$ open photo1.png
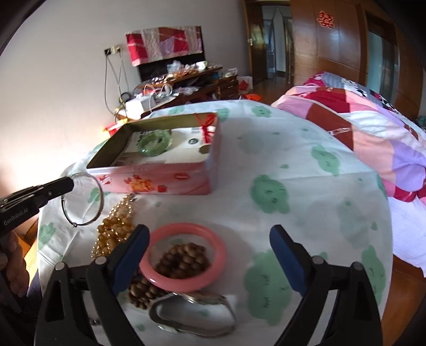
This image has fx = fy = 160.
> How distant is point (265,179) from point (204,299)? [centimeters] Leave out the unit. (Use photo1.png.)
15.5
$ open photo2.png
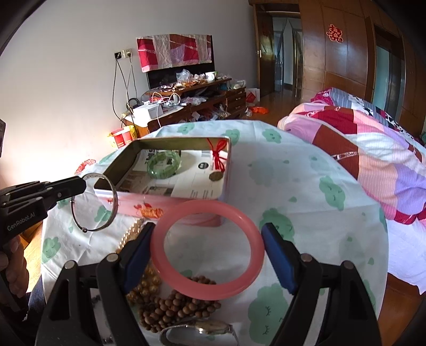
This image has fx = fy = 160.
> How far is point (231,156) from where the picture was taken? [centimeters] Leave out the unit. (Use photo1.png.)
24.2
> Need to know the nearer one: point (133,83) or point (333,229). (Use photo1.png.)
point (333,229)
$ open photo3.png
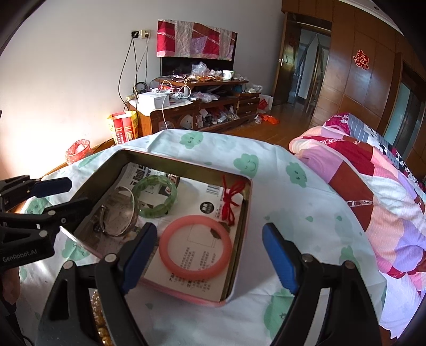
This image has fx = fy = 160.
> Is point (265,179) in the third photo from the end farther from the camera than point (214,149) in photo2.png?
No
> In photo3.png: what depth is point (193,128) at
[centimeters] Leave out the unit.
135.5
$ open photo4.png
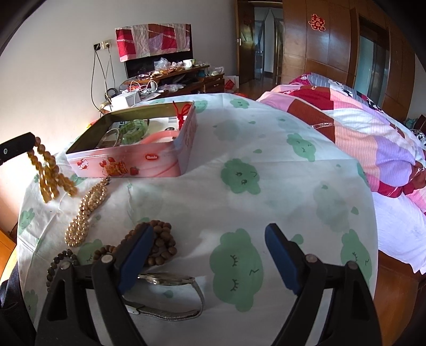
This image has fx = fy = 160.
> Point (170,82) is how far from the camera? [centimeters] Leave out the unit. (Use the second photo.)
138.1
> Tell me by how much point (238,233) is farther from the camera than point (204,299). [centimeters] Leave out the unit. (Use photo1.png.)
6.0
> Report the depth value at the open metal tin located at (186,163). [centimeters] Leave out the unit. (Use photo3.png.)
20.7
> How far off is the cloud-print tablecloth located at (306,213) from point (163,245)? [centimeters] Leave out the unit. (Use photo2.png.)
18.5
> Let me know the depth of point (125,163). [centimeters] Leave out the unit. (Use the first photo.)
26.7
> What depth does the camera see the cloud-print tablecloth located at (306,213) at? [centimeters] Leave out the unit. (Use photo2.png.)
18.7
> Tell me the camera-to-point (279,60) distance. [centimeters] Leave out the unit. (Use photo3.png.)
211.0
